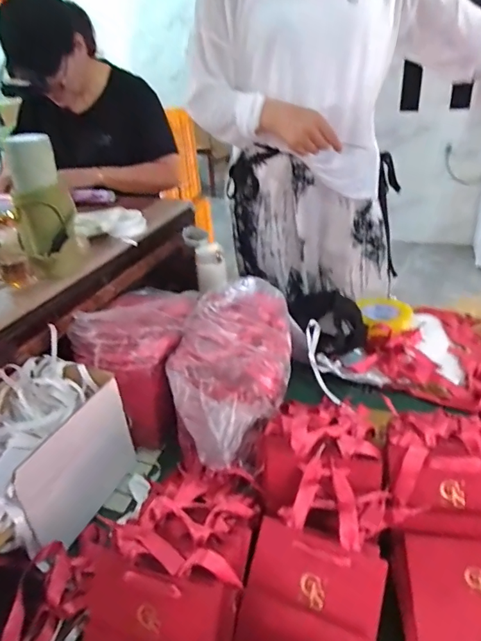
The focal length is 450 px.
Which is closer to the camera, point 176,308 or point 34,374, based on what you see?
point 34,374

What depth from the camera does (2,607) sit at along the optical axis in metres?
0.508

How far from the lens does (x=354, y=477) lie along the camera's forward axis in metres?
0.544

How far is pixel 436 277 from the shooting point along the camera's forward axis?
2.155 metres

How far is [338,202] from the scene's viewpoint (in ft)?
3.250

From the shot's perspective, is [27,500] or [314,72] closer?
[27,500]

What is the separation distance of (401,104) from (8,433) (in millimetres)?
2313

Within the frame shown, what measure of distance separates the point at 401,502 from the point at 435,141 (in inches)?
88.04

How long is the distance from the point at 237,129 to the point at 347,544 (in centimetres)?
74.4

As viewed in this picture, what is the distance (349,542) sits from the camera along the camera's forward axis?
0.483 metres

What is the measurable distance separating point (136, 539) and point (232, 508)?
0.128m

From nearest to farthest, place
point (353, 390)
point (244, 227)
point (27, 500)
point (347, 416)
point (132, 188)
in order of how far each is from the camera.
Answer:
1. point (27, 500)
2. point (347, 416)
3. point (353, 390)
4. point (244, 227)
5. point (132, 188)

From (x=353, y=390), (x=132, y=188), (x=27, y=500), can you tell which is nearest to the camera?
(x=27, y=500)

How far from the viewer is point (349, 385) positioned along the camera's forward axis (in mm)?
828

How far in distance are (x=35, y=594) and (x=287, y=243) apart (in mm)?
803

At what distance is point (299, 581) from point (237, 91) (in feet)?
2.854

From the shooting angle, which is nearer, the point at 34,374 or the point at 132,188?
the point at 34,374

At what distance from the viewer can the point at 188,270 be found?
3.676ft

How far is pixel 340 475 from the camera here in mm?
533

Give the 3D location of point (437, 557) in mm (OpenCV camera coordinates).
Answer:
(217, 262, 497)

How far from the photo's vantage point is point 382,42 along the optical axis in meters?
0.878

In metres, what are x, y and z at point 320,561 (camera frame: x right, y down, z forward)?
(0.086, 0.260, 0.483)

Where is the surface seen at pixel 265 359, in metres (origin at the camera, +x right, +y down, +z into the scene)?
(0.037, 0.058, 0.666)
